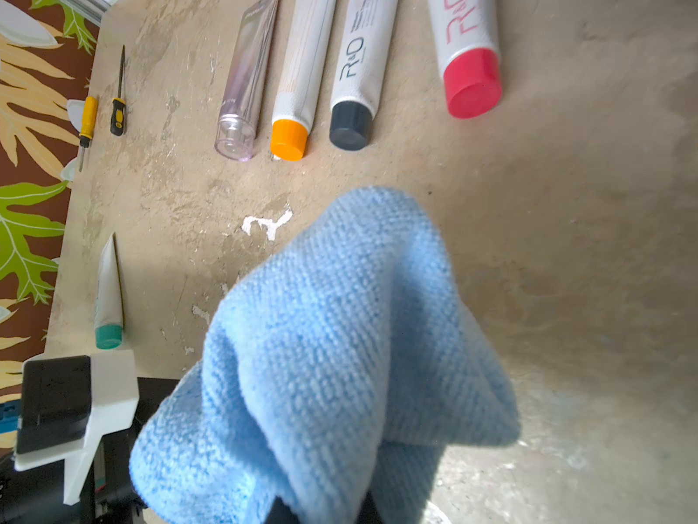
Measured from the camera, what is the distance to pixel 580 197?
15.7 centimetres

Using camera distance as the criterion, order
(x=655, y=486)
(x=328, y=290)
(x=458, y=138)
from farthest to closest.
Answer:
(x=458, y=138), (x=655, y=486), (x=328, y=290)

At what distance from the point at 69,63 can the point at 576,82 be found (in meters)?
0.858

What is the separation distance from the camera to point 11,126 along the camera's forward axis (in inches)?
19.15

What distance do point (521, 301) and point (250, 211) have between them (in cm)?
22.3

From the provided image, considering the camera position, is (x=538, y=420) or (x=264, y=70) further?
(x=264, y=70)

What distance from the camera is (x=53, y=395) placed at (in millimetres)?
118

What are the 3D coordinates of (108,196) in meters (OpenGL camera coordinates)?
(-0.395, 0.100, -0.442)

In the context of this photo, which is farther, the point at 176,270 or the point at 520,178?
the point at 176,270

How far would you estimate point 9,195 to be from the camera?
49.0 centimetres

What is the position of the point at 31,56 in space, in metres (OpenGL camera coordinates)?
(-0.615, 0.370, -0.504)

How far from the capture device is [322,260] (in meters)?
0.076

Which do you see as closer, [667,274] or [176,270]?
[667,274]

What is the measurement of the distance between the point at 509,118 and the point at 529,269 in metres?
0.080

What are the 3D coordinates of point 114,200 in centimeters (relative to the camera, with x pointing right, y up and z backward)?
(-37.2, 9.1, -42.8)

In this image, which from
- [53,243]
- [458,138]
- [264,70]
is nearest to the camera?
[458,138]

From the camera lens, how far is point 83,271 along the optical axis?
45.9 centimetres

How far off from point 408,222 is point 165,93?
450mm

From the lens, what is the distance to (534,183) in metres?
0.167

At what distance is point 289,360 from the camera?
0.219 feet

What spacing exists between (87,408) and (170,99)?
1.260 feet

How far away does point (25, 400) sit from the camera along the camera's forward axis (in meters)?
0.112

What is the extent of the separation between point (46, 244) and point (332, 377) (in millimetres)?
784
